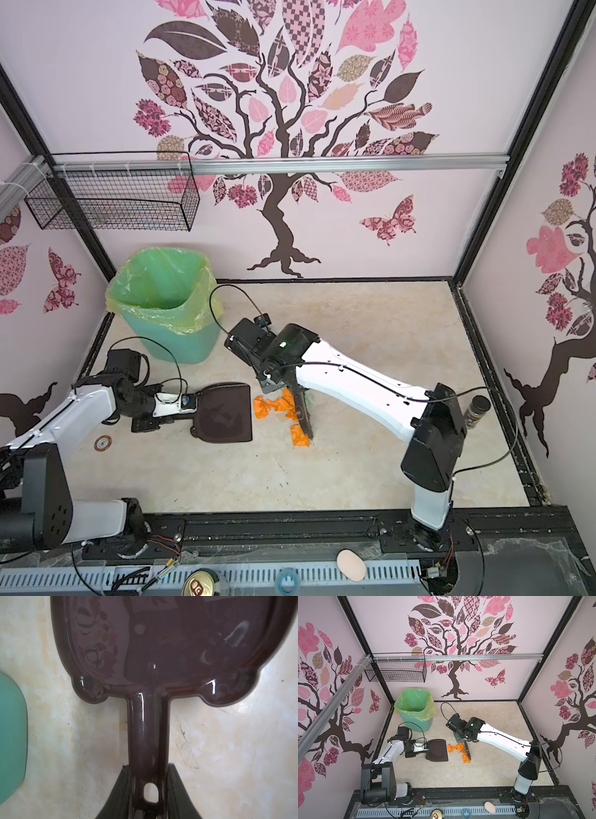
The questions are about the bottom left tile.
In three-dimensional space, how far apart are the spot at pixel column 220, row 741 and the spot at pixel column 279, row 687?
6.0 cm or so.
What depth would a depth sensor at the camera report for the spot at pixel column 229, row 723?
The depth is 11.4 cm.
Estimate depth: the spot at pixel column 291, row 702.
Looks like 10.1 cm.
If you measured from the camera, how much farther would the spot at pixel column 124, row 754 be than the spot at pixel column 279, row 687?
Just about 4.3 cm.
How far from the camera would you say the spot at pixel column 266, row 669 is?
Roughly 9.9 cm from the viewpoint.
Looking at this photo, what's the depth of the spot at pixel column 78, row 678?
The spot at pixel column 78, row 678 sits about 9.9 cm away.
